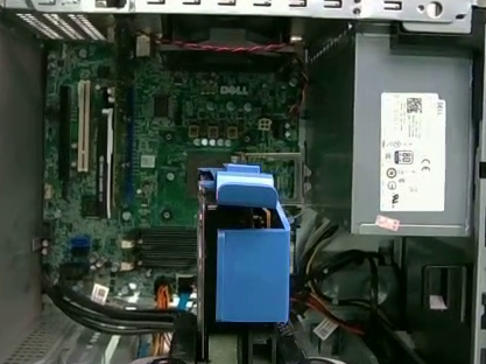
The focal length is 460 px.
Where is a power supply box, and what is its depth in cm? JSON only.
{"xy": [374, 64], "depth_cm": 30.2}
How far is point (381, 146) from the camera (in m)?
0.302
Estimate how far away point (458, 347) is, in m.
0.314
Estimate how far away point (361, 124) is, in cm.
30.2
